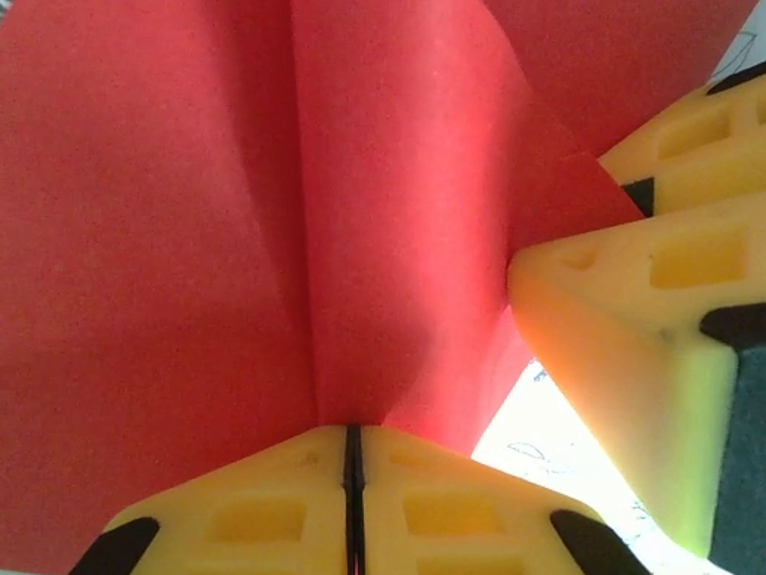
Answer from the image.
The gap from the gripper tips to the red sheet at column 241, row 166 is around 5.0 centimetres.
